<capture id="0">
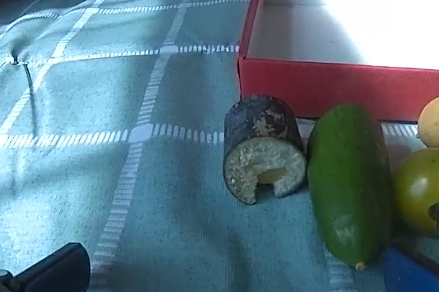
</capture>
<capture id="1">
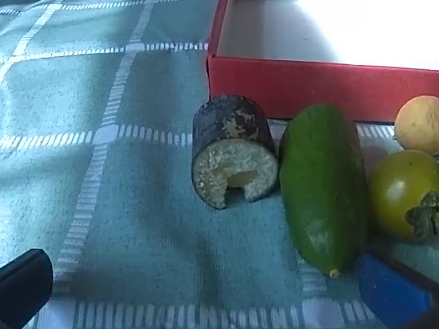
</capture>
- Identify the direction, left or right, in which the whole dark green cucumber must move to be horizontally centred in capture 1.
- left
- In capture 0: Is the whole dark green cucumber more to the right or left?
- right
